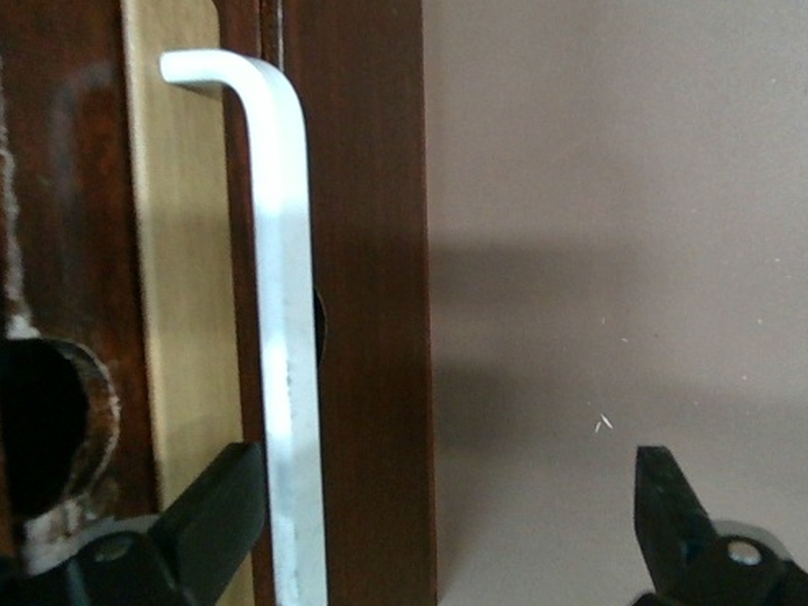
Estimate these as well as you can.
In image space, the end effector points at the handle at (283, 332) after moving up.
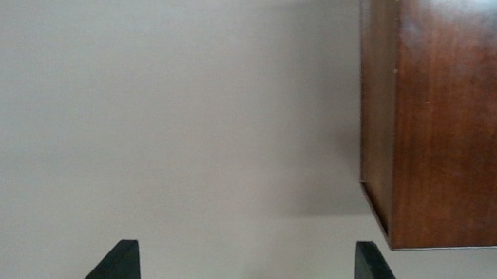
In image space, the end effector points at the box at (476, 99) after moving up.
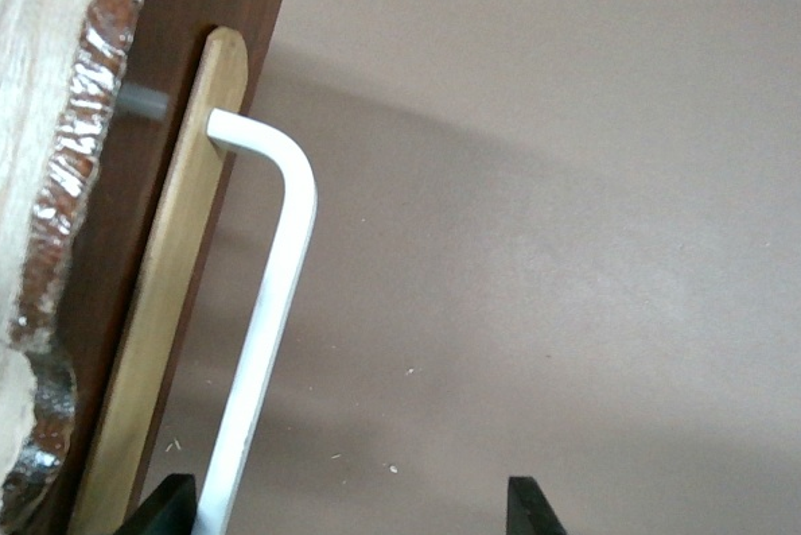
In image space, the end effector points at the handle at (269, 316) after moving up.
